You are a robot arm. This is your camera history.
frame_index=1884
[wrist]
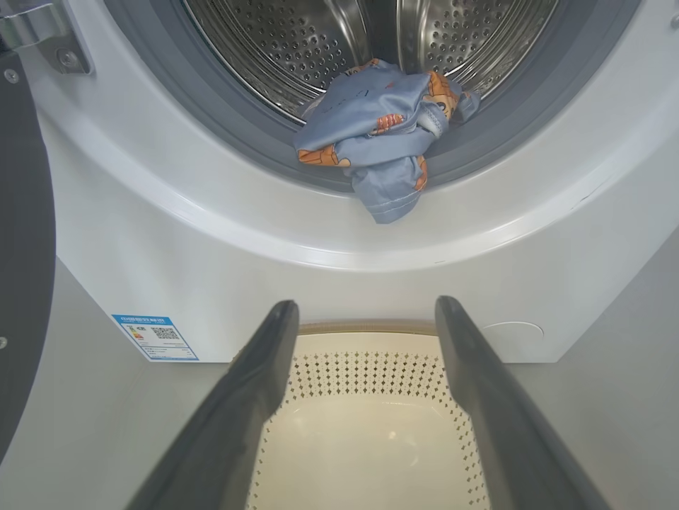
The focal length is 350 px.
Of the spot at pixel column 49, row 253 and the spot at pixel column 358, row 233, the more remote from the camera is the spot at pixel column 358, row 233.
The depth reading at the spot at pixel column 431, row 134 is 25.3 centimetres.
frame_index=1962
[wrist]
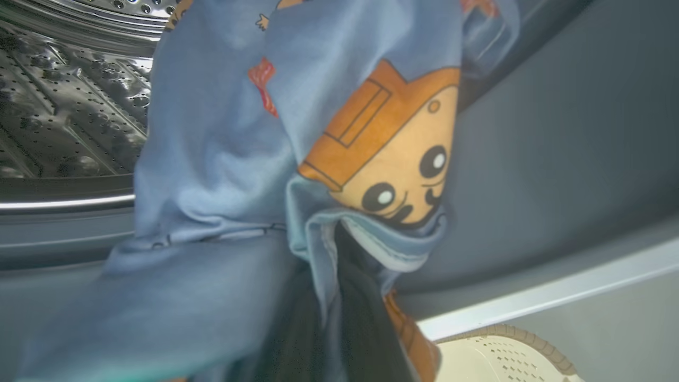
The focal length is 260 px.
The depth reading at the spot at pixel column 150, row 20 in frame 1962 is 27.2 centimetres.
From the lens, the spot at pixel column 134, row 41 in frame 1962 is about 27.0 centimetres away.
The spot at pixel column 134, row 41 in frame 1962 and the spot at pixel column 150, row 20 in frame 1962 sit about 2.9 centimetres from each other.
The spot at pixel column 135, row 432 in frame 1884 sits 48.1 centimetres from the camera.
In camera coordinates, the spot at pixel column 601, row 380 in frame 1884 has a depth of 46.9 centimetres.
